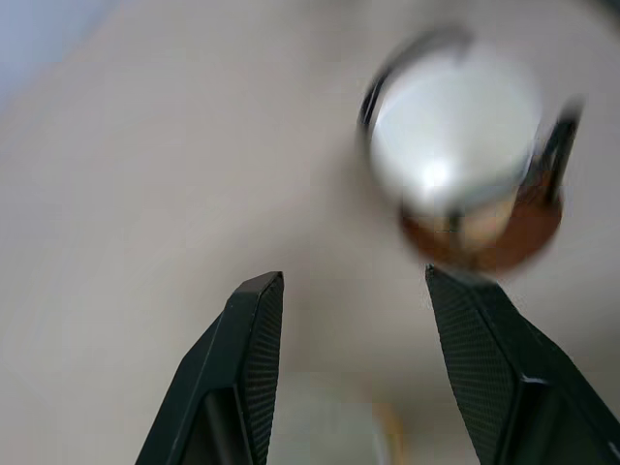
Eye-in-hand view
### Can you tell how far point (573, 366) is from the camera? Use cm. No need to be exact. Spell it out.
Six centimetres.

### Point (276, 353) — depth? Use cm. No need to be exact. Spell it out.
Nine centimetres.

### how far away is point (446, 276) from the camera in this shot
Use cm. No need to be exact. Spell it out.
Nine centimetres.

